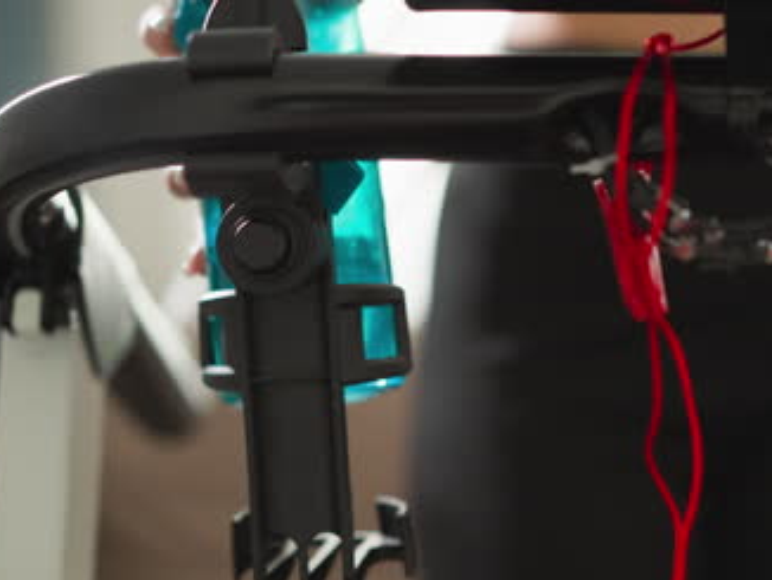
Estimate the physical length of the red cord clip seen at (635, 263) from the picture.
About 4.8 cm, I think.
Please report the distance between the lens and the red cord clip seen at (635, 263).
Looks like 58.7 cm.
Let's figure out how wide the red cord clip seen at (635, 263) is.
Roughly 1.5 cm.
